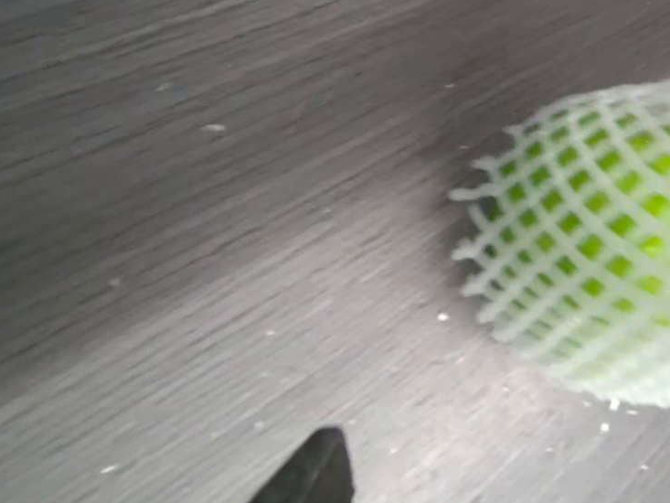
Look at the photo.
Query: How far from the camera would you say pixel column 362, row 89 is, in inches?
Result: 7.3 inches
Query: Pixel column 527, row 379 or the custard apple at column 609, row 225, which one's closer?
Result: The custard apple at column 609, row 225
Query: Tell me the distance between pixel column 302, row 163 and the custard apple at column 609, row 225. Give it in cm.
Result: 8.7 centimeters
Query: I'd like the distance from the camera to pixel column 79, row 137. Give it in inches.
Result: 6.7 inches
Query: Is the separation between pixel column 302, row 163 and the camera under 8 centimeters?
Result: No
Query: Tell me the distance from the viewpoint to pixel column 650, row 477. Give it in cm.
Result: 22.4 centimeters
